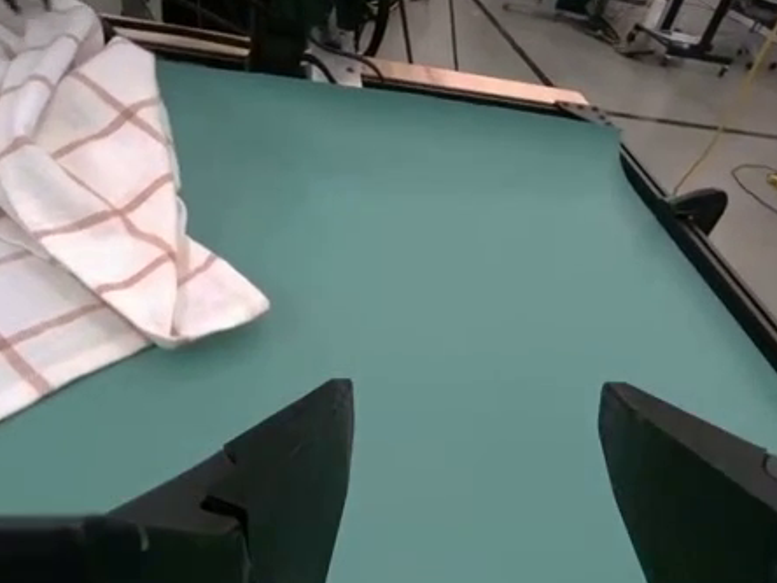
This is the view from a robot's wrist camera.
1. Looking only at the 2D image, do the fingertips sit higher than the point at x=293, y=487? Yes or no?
yes
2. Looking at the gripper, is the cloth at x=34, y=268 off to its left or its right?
left
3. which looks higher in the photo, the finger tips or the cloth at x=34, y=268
the cloth at x=34, y=268
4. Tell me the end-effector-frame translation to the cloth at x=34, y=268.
left: 0.227 meters, then down: 0.031 meters, then forward: 0.204 meters
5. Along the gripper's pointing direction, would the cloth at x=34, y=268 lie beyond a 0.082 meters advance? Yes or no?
yes
